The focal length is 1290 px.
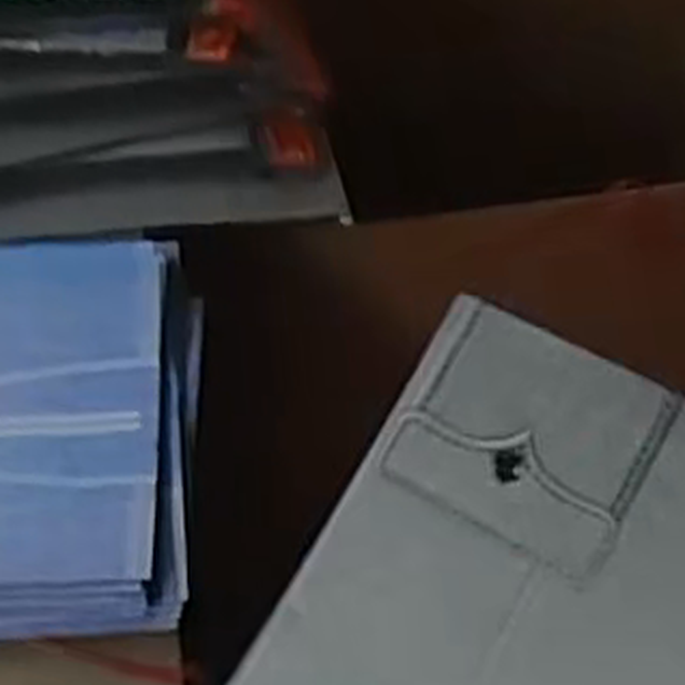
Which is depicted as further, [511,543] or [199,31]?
[199,31]

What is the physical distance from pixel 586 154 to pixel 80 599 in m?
1.410

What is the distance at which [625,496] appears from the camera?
1.367 feet

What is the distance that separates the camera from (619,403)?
423mm

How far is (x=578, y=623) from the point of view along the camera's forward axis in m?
0.409

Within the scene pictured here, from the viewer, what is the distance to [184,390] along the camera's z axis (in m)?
0.668

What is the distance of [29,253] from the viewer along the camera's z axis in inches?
28.47

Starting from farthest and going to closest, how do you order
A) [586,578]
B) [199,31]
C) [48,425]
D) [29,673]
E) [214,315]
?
1. [214,315]
2. [199,31]
3. [48,425]
4. [29,673]
5. [586,578]

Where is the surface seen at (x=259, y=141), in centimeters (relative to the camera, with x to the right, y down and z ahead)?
(-5.2, -12.6, 80.5)

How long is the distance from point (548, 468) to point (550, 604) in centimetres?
4.2

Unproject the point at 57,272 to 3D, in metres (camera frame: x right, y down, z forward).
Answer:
(-0.159, -0.039, 0.711)

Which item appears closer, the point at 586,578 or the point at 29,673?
the point at 586,578

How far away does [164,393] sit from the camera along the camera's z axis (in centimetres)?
65.5

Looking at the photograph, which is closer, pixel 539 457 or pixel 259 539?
pixel 539 457

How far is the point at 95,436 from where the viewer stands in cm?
63.6

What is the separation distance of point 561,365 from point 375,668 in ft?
0.373

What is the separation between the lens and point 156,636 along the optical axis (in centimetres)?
56.8

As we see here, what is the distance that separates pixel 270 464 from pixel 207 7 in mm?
356

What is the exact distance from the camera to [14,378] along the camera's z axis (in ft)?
2.165

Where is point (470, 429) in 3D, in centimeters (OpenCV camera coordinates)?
(4.2, 2.8, 43.3)

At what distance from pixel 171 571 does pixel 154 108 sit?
324mm

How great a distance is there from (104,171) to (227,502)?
0.977ft

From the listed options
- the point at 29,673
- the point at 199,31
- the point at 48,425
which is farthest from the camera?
the point at 199,31
